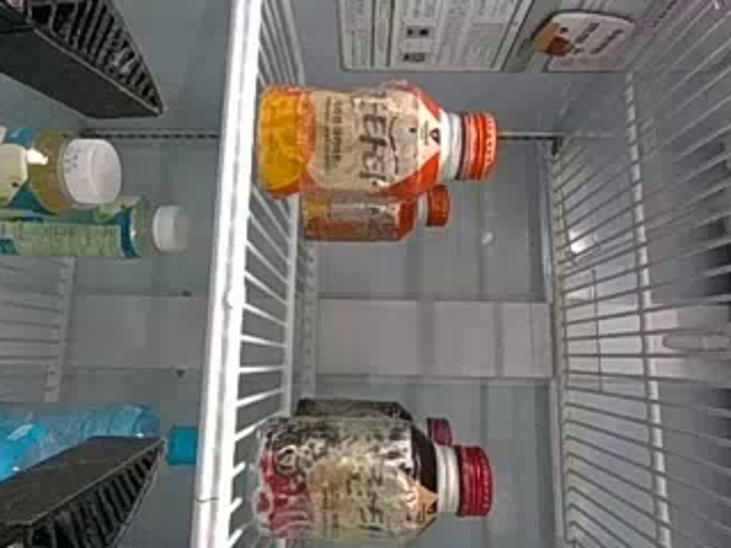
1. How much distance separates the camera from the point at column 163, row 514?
56.0 cm
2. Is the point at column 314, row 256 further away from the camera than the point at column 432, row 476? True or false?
true
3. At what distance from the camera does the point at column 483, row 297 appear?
60.5 cm
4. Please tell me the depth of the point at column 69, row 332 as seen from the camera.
57.9 cm
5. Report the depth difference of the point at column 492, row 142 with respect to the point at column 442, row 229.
-34.5 cm
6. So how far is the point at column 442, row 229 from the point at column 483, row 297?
9.8 cm
